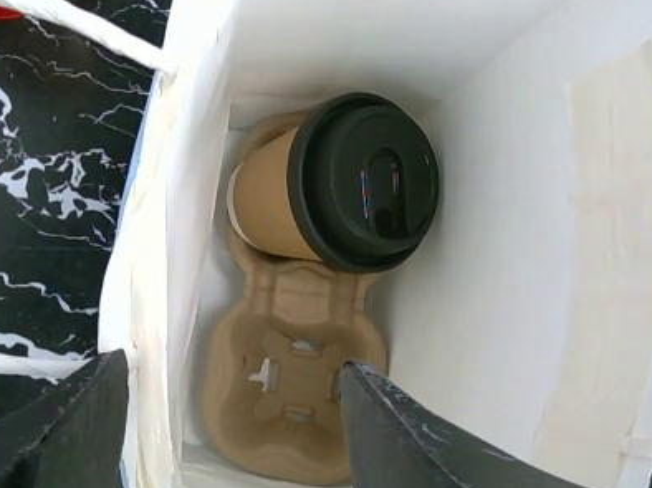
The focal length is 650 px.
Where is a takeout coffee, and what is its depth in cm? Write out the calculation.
Pixel: (340, 192)
Endpoints: (292, 128), (390, 267)
Size in the image = √((390 − 292)² + (267 − 128)²) = 170 px
Real size ≈ 8.4 cm
Depth = focal length × real size ÷ size in the image = 650 × 8.4 ÷ 170 = 32.1 cm
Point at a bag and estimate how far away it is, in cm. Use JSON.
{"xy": [520, 15], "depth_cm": 23.3}
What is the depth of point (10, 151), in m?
0.412
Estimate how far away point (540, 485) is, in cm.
7.7
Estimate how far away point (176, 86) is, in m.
0.162
